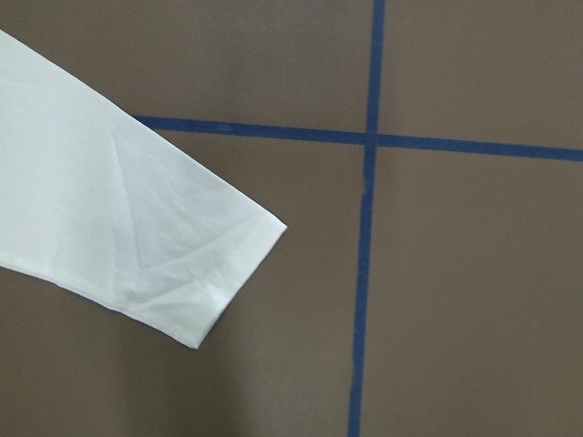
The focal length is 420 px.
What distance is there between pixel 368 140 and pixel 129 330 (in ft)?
0.81

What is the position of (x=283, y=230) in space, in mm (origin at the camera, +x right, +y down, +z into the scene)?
(-7, 11, 342)

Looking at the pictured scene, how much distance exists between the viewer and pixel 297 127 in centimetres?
34.4

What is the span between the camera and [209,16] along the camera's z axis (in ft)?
1.12

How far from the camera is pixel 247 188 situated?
34.2 centimetres

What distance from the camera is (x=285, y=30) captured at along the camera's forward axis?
13.54 inches

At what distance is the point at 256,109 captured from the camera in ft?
1.12

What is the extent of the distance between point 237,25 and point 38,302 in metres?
0.27

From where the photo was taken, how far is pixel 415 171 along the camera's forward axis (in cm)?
34.9

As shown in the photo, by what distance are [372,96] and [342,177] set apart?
0.07m

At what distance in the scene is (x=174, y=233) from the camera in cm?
33.8

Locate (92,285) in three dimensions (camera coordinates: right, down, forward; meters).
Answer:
(-0.158, 0.054, 0.333)

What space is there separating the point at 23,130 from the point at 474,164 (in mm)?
365

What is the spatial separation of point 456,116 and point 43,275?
358mm

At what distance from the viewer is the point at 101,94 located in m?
0.34

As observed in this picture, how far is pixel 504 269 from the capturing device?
35.2cm

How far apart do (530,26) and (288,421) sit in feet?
1.26

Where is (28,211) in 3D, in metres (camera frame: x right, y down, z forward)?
(-0.208, -0.004, 0.331)
